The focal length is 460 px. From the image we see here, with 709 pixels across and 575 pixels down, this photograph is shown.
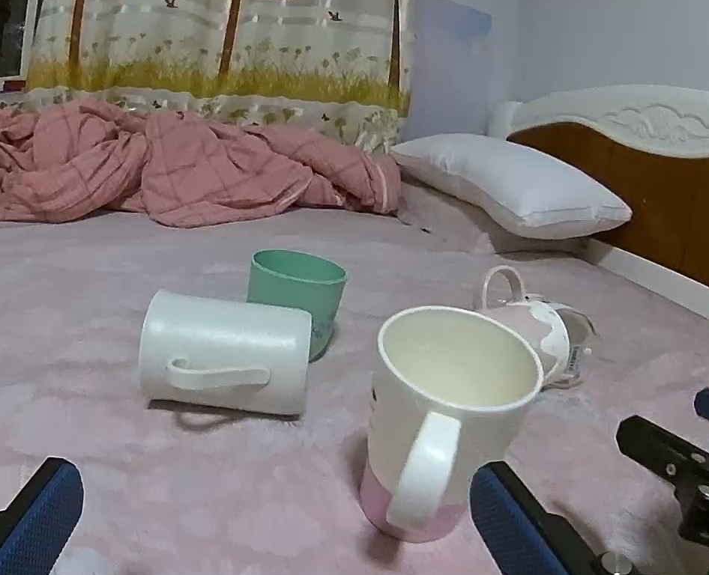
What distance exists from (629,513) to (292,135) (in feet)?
3.95

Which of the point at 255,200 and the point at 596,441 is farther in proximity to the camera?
the point at 255,200

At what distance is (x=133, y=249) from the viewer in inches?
27.00

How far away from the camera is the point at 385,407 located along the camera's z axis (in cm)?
19.0

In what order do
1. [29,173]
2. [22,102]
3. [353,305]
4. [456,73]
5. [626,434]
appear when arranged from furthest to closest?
[456,73], [22,102], [29,173], [353,305], [626,434]

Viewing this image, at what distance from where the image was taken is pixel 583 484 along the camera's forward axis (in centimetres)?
26.5

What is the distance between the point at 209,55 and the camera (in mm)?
1232

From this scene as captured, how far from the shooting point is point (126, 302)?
0.48 m

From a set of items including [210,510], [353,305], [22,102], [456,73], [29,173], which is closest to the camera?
[210,510]

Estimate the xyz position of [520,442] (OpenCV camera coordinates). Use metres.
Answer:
(0.128, 0.112, 0.317)

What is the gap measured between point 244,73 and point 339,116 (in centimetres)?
32.0

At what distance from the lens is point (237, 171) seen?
1101mm

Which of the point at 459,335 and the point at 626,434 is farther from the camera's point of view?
the point at 459,335

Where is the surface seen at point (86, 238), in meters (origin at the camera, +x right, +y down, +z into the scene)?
(-0.478, -0.099, 0.731)

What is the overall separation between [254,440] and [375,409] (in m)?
0.12

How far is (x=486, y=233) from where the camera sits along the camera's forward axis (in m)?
1.08

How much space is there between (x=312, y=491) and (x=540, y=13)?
5.914 feet

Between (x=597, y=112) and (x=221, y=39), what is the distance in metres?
1.15

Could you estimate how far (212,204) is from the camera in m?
1.01

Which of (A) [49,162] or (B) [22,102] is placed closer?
(A) [49,162]

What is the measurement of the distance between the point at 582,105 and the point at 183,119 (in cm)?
117.6

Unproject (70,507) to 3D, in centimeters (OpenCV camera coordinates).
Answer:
(-6.5, 5.1, 8.4)

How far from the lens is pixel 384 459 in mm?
198
